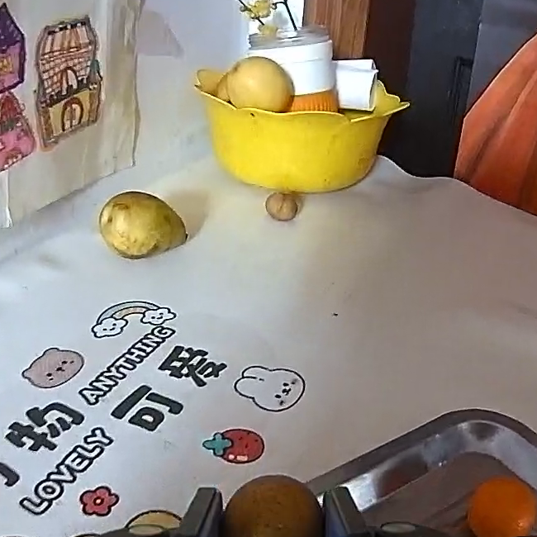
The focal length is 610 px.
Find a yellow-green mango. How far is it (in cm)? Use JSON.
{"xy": [140, 225], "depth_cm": 44.9}
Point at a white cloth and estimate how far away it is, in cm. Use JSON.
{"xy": [431, 312], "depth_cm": 44.9}
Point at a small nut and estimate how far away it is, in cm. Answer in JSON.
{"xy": [284, 206], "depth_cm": 54.4}
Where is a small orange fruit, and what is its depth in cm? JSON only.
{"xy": [501, 510], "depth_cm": 26.4}
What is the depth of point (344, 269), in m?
0.490
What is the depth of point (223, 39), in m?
0.621
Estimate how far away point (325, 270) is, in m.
0.487
